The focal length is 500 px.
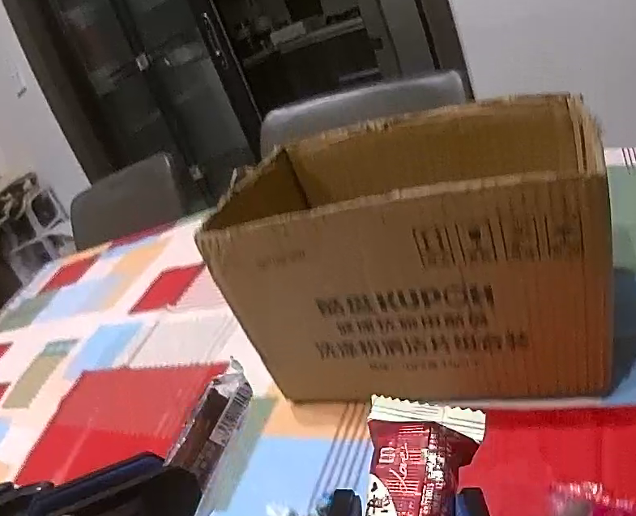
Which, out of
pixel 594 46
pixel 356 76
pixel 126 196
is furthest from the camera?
pixel 356 76

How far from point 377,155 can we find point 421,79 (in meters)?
0.37

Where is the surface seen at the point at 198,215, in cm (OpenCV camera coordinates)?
(-20.7, -7.8, 85.4)

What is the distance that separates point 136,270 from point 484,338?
2.099 ft

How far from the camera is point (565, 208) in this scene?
0.673ft

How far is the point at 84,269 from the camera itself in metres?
0.93

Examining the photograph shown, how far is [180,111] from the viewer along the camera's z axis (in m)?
1.82

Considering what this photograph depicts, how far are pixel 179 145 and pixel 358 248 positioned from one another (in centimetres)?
180.9

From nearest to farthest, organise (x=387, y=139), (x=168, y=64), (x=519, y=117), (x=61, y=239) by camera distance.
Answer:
(x=519, y=117) < (x=387, y=139) < (x=168, y=64) < (x=61, y=239)

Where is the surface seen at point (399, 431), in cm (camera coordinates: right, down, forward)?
(2.0, 4.3, 11.9)

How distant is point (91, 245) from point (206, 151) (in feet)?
3.01

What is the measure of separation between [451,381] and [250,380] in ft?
0.62

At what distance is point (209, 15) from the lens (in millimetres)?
1519

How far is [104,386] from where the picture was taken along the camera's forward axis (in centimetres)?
51.8

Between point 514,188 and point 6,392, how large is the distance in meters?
0.75

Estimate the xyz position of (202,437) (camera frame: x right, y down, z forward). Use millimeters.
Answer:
(-40, 58, 157)

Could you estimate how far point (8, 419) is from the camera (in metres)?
0.57

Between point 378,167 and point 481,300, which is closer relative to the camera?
point 481,300

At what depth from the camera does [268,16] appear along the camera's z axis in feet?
12.32

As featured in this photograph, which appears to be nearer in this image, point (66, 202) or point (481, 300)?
point (481, 300)

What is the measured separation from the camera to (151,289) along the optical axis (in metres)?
0.68

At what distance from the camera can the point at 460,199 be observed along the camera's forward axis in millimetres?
223

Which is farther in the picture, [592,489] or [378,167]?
[378,167]
